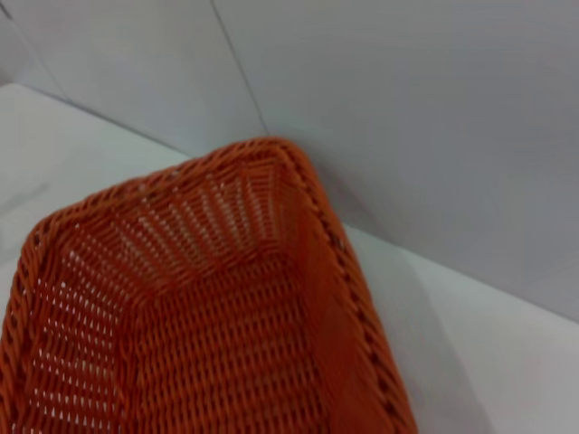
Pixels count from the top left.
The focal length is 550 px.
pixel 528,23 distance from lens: 21 centimeters.
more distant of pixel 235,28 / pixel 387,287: Pixel 387,287.
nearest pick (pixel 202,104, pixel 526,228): Pixel 526,228.
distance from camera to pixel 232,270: 45 centimeters.
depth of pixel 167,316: 43 centimeters.
